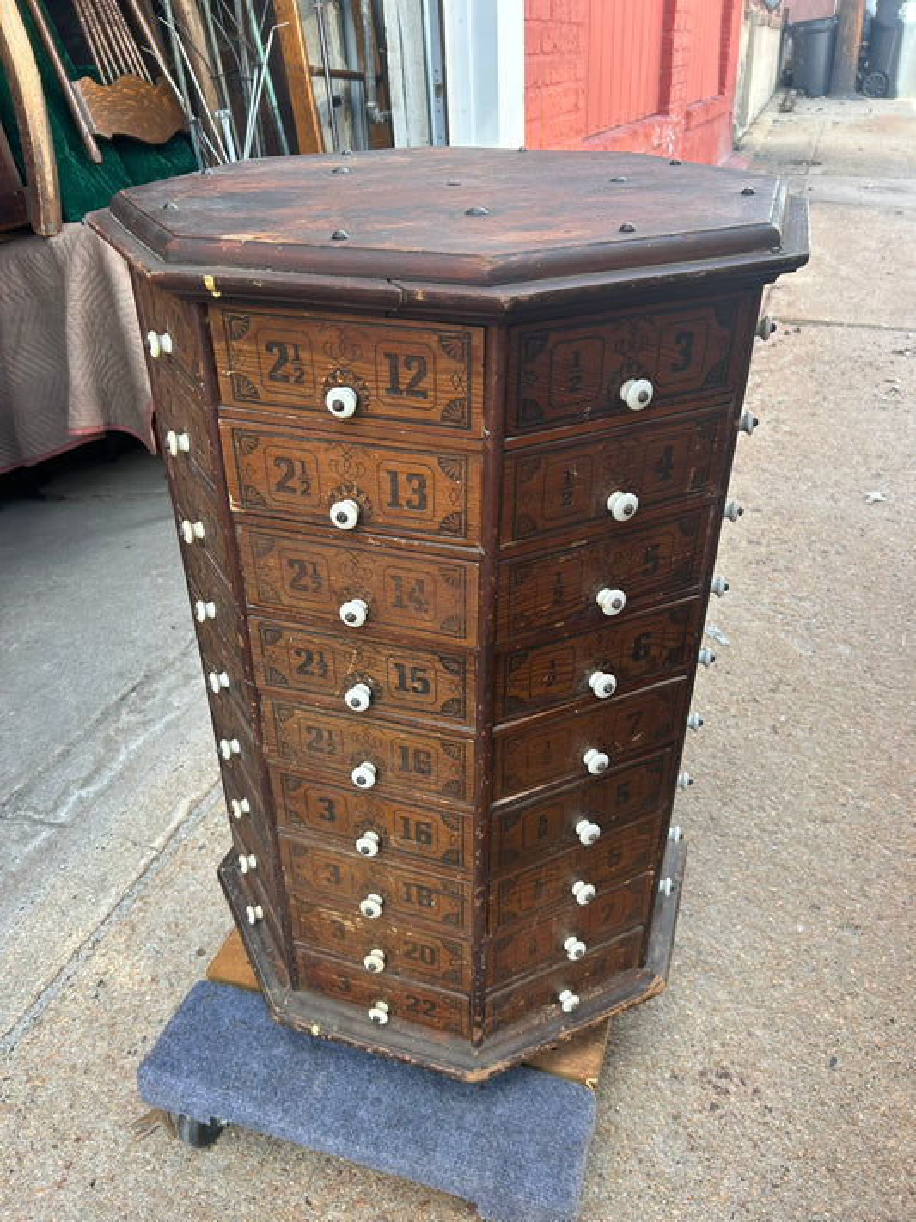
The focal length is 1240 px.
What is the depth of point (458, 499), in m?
1.046
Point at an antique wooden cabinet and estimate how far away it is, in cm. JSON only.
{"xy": [449, 562], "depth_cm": 107.8}
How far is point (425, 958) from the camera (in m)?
1.344
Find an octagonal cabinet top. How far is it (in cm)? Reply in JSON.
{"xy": [454, 226], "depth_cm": 104.4}
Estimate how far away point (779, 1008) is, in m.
1.600
